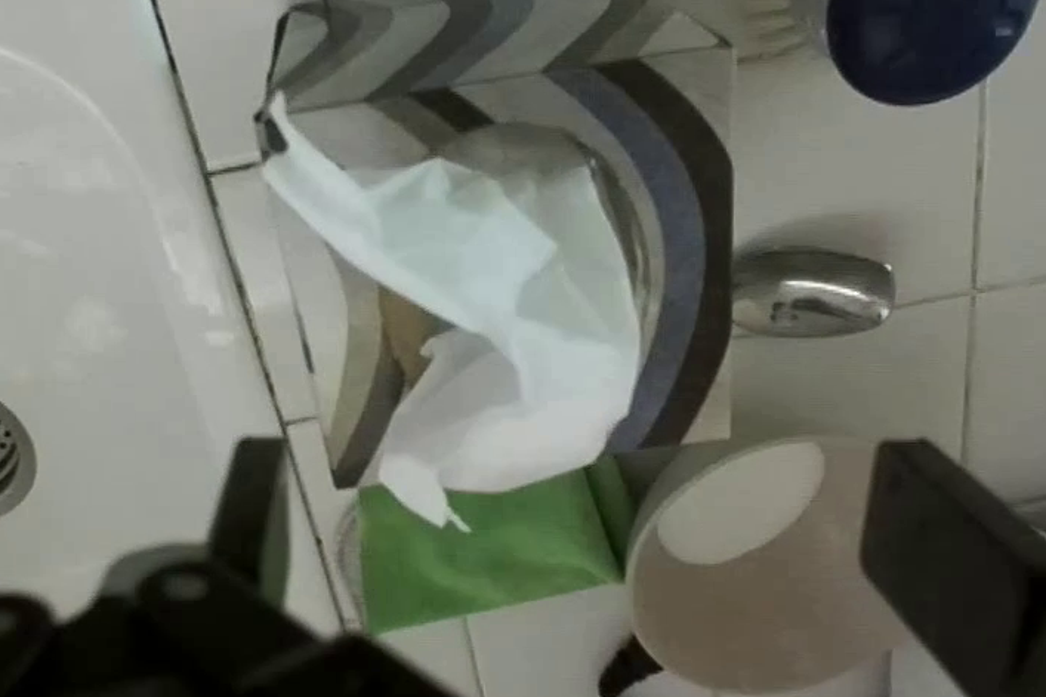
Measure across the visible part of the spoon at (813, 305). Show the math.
Actual size ≈ 3.4 cm
Edges: (813, 247), (813, 338)
Size in the image = 338 - 247 = 91 px
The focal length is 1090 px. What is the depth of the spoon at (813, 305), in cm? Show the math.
Depth = focal length · actual size / size in the image = 1090 · 3.4 / 91 = 40.7 cm
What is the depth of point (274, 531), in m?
0.14
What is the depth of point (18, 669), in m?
0.10
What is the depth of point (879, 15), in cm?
30.3
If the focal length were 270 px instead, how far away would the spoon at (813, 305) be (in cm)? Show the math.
Depth = focal length · actual size / size in the image = 270 · 3.4 / 91 = 10.1 cm
